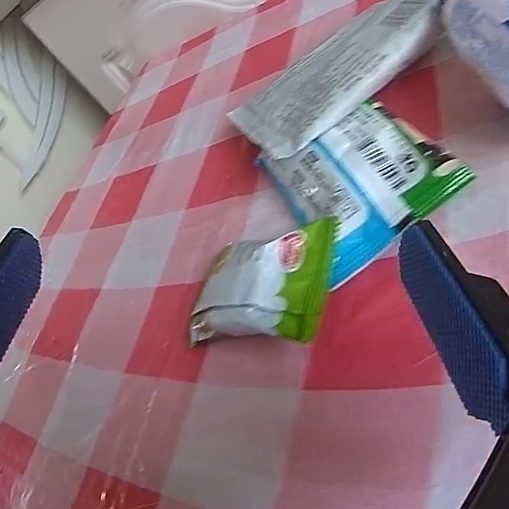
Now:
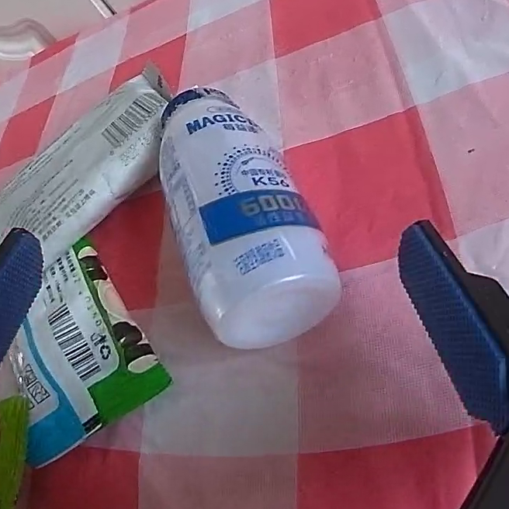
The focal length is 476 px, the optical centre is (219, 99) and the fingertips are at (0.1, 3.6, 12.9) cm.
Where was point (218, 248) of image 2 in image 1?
out of view
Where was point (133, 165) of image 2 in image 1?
[417, 37]
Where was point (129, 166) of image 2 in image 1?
[414, 36]
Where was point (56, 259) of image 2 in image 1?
[349, 112]
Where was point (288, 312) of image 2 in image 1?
out of view
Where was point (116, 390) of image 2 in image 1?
[426, 192]
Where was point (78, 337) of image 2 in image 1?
[385, 159]
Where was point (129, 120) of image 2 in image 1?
[404, 11]
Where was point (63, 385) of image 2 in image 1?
[374, 196]
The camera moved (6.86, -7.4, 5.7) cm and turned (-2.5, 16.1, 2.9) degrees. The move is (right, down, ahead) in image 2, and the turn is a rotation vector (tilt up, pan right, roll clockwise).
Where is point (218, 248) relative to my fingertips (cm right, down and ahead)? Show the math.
Same point in image 1: out of view, so can't triangulate
Depth by eye ≈ 12.1 cm
Right of the camera = (x - centre x) × depth / focal length = (218 - 219) × 12.1 / 476 = 0.0 cm
Down from the camera = (y - centre y) × depth / focal length = (248 - 99) × 12.1 / 476 = 3.8 cm
Offset = (right, down, depth) - fingertips = (0.0, 3.8, 12.1) - (0.1, 3.6, 12.9) = (-0.1, 0.2, -0.8) cm
Between the fingers? yes
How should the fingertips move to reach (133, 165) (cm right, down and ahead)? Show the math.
Same point in image 1: (417, 37)
Lens distortion: significant, but it mostly cancels in the depth
Corrected for the turn = (417, 37) rotated by (2.5, -16.1, -2.9) degrees = (270, 15)
Parallax in y = 15 - 165 = -150 px
Pixels from centre = 15 - 99 = -84 px
Depth = (focal length × move down - pixels from centre × move ahead) / parallax = (476 × (-7.4) - (-84) × 5.7) / (-150) = (-3522.4 - (-478.8)) / (-150) = -3043.6 / (-150) = 20.3 cm
Right of the camera = (x - centre x) × depth / focal length = (133 - 219) × 20.3 / 476 = -3.7 cm
Down from the camera = (y - centre y) × depth / focal length = (165 - 99) × 20.3 / 476 = 2.8 cm
Offset = (right, down, depth) - fingertips = (-3.7, 2.8, 20.3) - (0.1, 3.6, 12.9) = (-3.8, -0.8, 7.4) cm
Between the fingers? no
